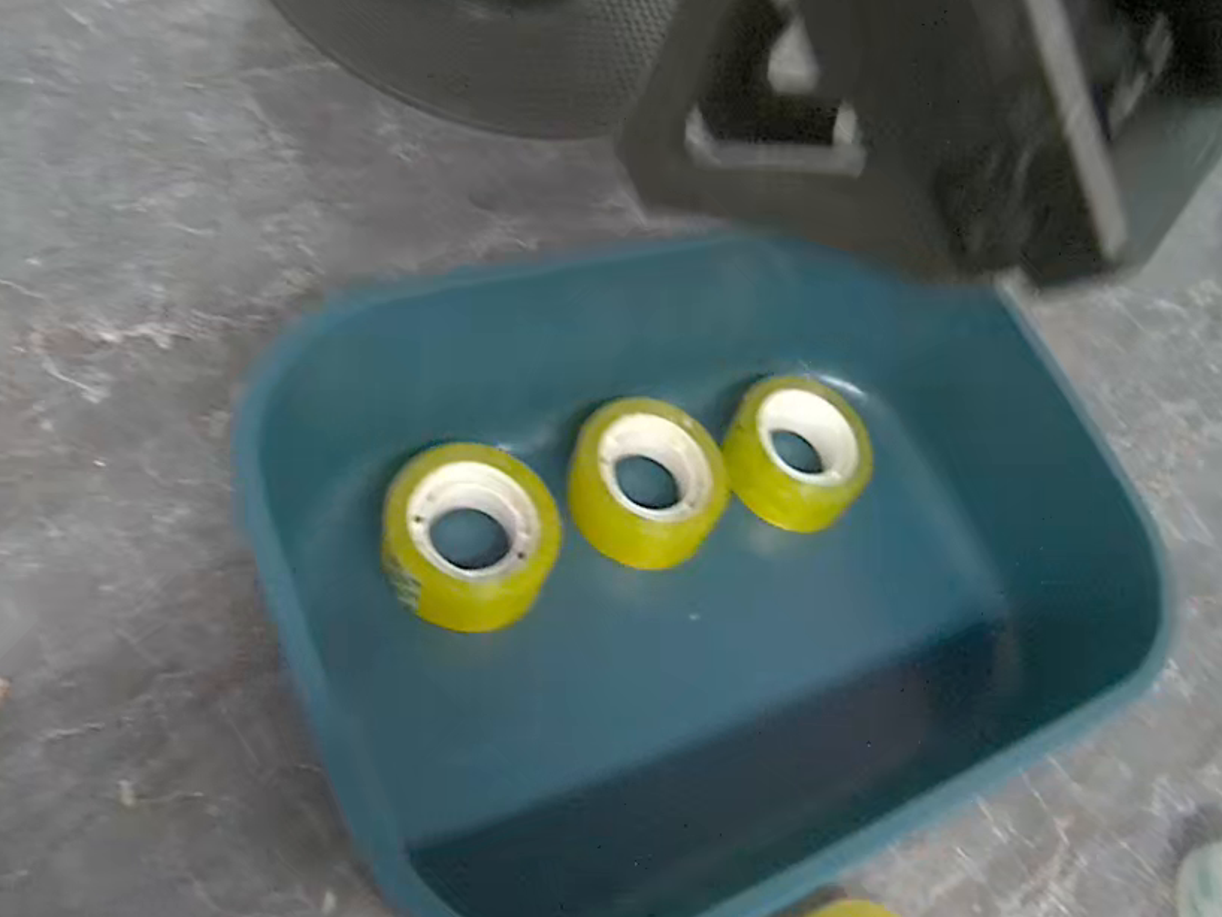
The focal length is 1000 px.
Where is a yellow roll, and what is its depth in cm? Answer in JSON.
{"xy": [635, 426], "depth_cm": 31.6}
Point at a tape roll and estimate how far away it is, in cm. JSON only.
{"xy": [456, 481], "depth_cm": 28.8}
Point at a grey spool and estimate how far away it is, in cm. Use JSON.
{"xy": [516, 53], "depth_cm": 39.4}
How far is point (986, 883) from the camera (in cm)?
30.8
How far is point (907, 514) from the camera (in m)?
0.358
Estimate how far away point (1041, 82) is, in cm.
10.9
